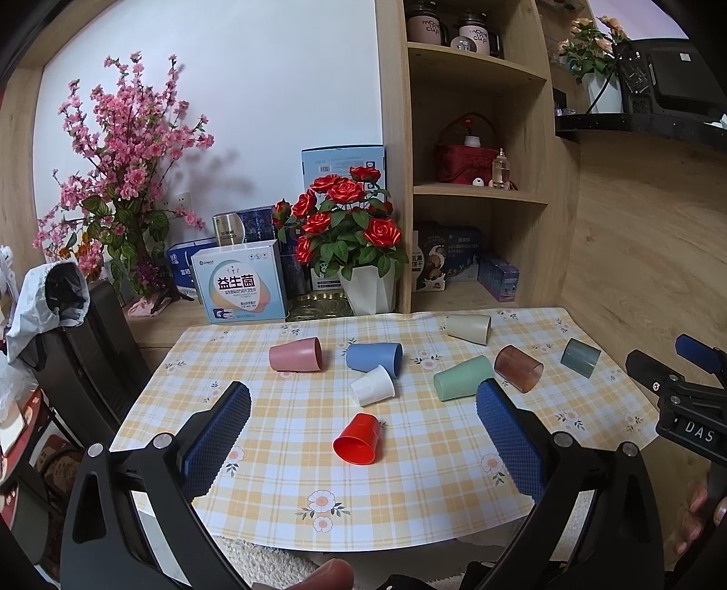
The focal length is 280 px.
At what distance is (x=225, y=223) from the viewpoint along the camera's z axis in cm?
79.8

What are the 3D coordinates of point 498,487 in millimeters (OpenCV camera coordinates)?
(204, 277, 313)

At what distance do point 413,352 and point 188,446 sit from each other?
1.938 feet

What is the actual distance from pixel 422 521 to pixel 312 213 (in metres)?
0.632

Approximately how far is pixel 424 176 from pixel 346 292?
20.02 inches

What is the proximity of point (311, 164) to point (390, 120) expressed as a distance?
299mm

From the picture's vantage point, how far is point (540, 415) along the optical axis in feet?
1.373

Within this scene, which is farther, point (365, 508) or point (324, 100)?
point (324, 100)

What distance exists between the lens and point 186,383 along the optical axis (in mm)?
535

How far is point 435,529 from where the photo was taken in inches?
10.65

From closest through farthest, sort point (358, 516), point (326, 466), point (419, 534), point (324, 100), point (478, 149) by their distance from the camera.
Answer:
point (419, 534) < point (358, 516) < point (326, 466) < point (478, 149) < point (324, 100)

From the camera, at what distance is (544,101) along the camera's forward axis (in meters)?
0.498

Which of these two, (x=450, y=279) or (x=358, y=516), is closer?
(x=358, y=516)

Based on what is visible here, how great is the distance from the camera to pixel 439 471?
0.356 metres

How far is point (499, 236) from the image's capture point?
939mm

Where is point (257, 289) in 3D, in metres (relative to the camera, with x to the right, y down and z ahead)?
(-0.307, -0.035, 0.791)

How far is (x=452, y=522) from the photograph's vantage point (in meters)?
0.276

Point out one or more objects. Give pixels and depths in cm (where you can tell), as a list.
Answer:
- checked tablecloth [409,489]: 33.4 cm
- pink blossom plant [127,181]
- white cloth [49,295]
